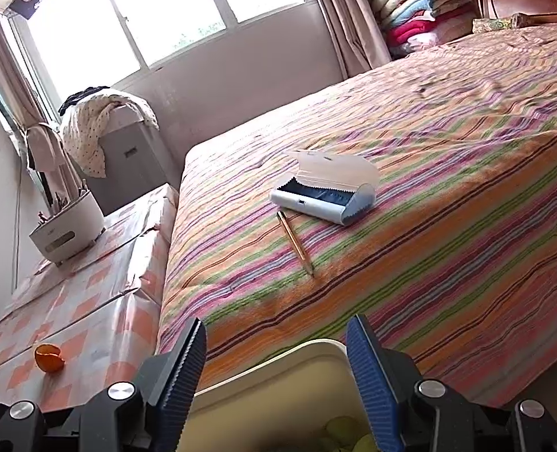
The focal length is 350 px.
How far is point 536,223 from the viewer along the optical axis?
12.93 inches

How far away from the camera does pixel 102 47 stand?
2.297m

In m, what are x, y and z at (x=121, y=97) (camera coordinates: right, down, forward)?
(-1.004, -0.831, 1.999)

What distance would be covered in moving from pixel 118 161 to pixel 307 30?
5.946ft

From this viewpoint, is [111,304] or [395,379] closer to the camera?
[395,379]

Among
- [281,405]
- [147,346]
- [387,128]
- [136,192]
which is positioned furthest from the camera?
[136,192]

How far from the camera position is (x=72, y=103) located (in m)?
1.949

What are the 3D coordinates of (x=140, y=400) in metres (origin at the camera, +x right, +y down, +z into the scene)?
(-0.033, 0.042, 0.073)

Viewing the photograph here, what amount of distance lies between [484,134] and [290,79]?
99.19 inches

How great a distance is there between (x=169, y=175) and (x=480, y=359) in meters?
2.196

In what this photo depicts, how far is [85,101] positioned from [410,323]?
227.1 cm

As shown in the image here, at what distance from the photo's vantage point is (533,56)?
71.5 centimetres

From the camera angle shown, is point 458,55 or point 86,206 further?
point 458,55

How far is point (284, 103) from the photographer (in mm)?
2745

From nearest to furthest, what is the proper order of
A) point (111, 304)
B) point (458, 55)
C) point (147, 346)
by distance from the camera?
point (147, 346)
point (111, 304)
point (458, 55)

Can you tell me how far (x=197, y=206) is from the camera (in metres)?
0.678

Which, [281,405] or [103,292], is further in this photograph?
[103,292]

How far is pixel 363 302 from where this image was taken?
29.9 centimetres

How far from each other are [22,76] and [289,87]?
1992mm

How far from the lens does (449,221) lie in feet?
1.039

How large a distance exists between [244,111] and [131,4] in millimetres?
1339

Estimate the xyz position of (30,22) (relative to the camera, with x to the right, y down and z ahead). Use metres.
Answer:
(-2.073, -1.729, 2.025)

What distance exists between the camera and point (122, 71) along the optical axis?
7.899 ft
